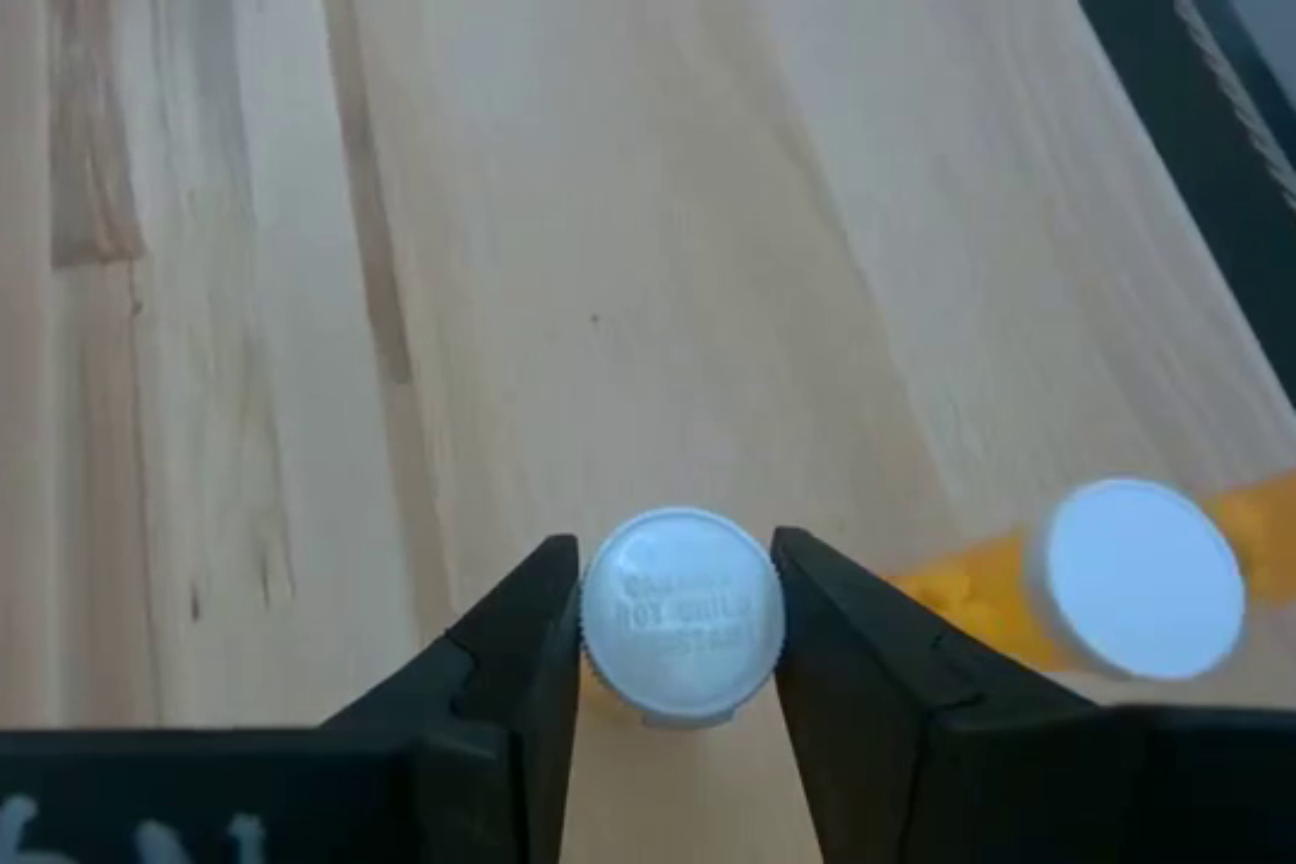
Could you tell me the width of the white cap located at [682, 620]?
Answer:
Around 0.025m, I'd say.
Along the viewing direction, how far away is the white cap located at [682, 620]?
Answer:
It's roughly 0.095m from the lens.
